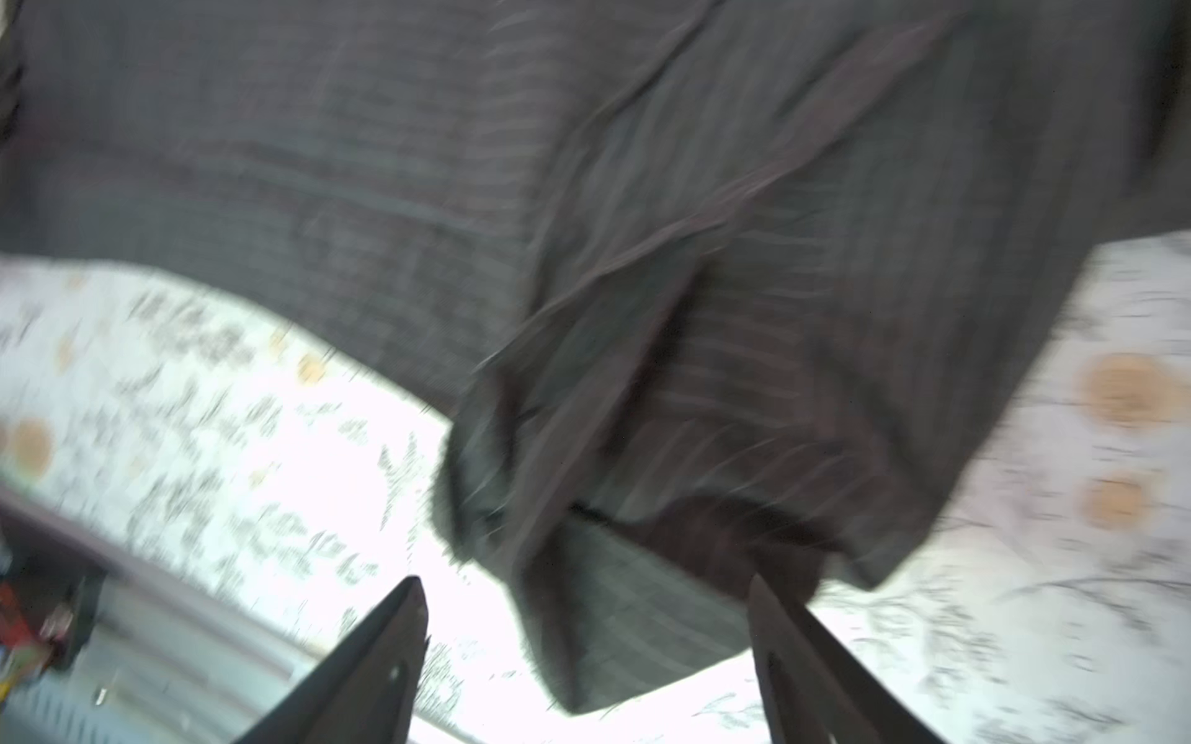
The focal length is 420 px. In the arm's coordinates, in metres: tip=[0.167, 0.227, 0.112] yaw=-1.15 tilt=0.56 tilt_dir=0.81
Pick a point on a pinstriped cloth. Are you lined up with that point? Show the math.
Pinstriped cloth: at (709, 241)
Going straight down, the gripper lands at: (628, 504)
Error right in the image ~ 0.034 m
Error up in the image ~ 0.102 m
Image right, in the arm's axes = (cos(yaw), sin(yaw)) = (cos(-1.15), sin(-1.15)) = (0.408, -0.913)
Image up, in the arm's axes = (-sin(yaw), cos(yaw)) = (0.913, 0.408)
Move = error right * image right + error up * image up = 0.034 * (0.408, -0.913) + 0.102 * (0.913, 0.408) = (0.107, 0.011) m
Target = tip + move = (0.167, 0.227) + (0.107, 0.011) = (0.274, 0.238) m
Length of the move = sqrt(0.107**2 + 0.011**2) = 0.108 m
Lined up (within 0.02 m)? 0.108 >= 0.02, so no
